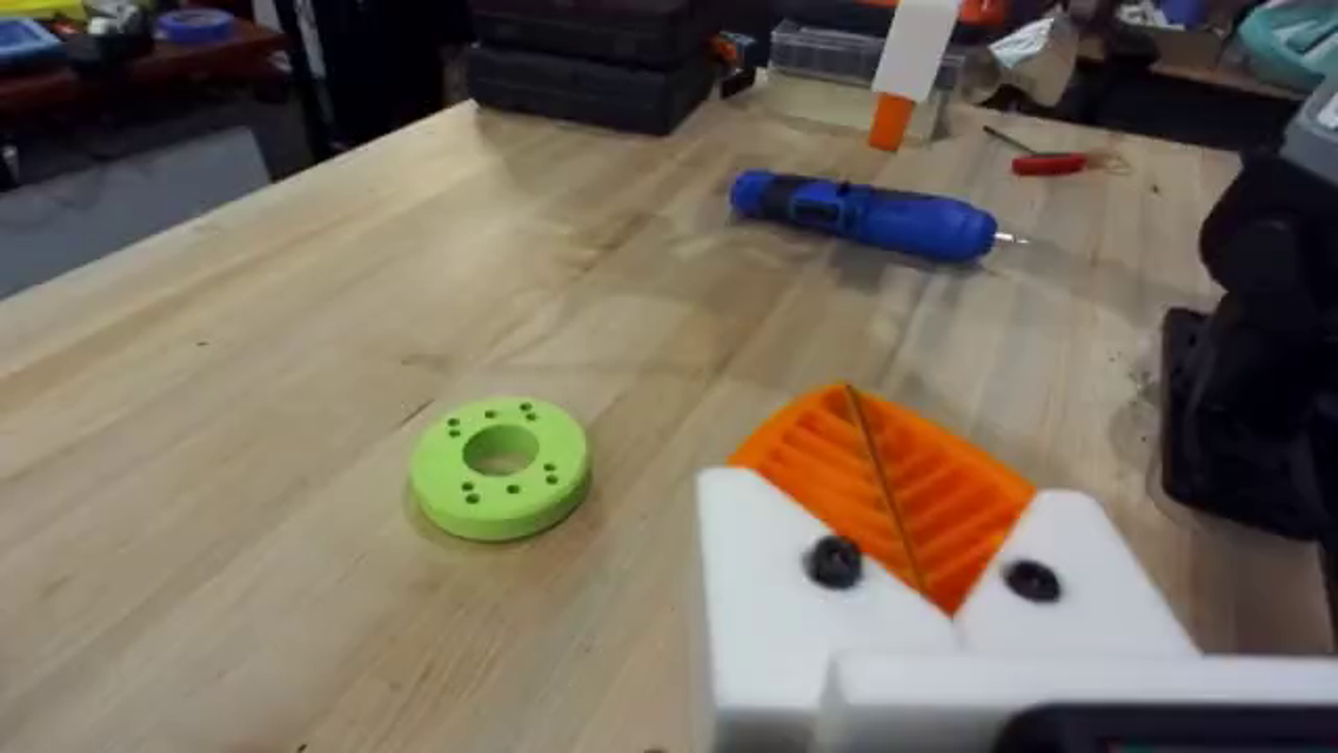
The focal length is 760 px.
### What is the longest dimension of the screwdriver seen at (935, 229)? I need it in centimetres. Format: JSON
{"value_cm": 24.5}

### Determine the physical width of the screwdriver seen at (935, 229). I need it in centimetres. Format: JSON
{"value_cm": 4.3}

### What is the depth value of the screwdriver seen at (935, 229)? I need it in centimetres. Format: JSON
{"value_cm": 57.1}

